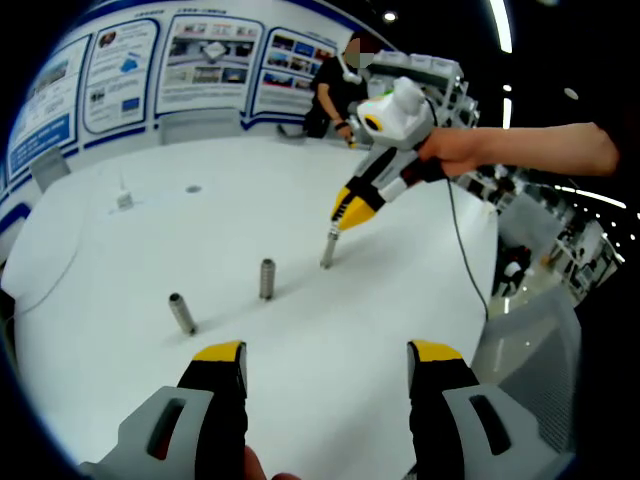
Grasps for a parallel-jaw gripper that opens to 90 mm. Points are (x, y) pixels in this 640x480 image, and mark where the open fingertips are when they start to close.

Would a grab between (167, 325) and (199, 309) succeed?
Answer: Yes

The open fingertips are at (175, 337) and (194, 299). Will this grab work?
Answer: Yes

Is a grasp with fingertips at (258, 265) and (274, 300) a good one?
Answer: Yes

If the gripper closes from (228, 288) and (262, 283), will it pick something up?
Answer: No

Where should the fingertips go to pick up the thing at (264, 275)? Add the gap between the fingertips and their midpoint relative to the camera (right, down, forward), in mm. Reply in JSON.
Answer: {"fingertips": [[250, 284], [283, 280]], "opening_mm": 38, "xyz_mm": [-63, 42, 229]}

